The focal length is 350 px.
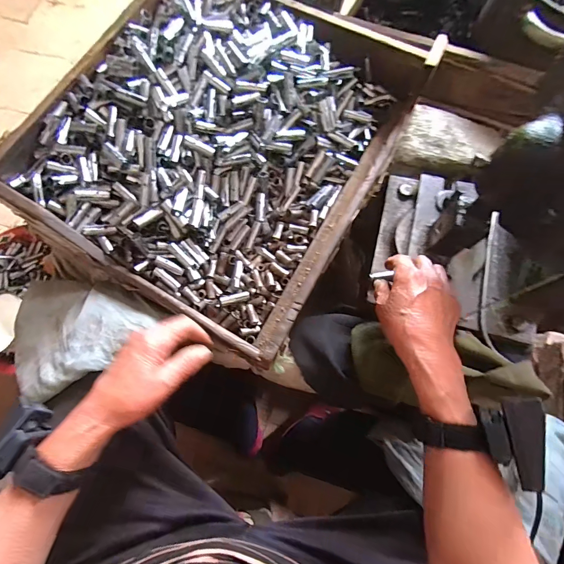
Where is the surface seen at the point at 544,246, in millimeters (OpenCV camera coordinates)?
(208, -27, 302)

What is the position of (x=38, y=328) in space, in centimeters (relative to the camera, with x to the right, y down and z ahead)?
(-31.3, 6.0, 40.8)

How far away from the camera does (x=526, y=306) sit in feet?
1.563

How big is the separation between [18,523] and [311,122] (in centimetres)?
52.2

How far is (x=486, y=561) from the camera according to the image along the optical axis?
10.70 inches

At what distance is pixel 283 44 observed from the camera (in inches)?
18.26

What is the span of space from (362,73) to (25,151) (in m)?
0.456

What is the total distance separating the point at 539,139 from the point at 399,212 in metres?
0.221

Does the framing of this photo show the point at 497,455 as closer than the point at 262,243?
Yes

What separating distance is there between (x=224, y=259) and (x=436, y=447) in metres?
0.306

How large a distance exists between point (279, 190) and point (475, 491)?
38.7 centimetres

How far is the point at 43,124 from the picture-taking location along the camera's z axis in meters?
0.402

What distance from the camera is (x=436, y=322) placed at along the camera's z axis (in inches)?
14.25

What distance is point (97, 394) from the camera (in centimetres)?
28.8

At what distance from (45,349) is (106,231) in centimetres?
16.6

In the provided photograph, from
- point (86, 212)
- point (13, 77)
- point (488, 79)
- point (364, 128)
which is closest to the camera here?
point (86, 212)

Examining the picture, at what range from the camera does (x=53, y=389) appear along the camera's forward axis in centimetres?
37.5

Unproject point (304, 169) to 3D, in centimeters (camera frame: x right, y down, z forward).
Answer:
(2.7, -15.1, 48.0)

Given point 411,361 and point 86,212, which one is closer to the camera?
point 411,361

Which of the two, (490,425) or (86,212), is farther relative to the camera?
(86,212)

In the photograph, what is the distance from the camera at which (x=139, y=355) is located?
12.02 inches

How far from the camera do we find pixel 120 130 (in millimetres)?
402

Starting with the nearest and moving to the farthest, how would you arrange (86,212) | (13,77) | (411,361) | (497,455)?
(497,455) < (411,361) < (86,212) < (13,77)
